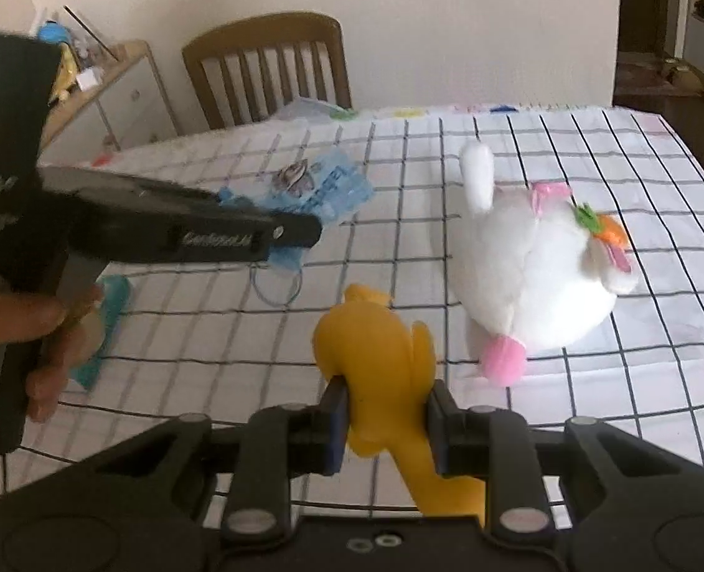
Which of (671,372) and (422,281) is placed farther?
(422,281)

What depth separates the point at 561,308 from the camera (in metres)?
0.233

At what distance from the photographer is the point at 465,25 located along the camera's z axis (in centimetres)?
103.1

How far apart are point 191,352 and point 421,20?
1.049 meters

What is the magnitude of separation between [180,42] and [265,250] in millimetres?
1202

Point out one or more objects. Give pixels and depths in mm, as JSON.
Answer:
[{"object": "white plush rabbit", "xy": [531, 267], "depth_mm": 233}, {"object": "wooden chair", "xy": [269, 68], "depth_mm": 1115}, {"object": "yellow soft duck toy", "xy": [381, 354], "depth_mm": 133}]

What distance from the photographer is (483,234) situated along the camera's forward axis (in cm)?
25.3

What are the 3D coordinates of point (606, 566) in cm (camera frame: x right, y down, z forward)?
(3.0, 3.5, 4.2)

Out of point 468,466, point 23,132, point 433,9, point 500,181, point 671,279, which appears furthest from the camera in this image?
point 433,9

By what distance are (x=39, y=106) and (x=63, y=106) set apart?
1002 millimetres

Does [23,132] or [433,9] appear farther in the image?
[433,9]

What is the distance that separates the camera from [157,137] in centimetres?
116.3

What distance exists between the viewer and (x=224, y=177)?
496 mm

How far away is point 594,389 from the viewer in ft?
0.808

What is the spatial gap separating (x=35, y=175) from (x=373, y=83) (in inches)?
45.75

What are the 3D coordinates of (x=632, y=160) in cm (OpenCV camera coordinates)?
(27.8, -12.6, 39.0)

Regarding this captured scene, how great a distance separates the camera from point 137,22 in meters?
1.046

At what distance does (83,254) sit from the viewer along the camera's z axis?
0.146 meters
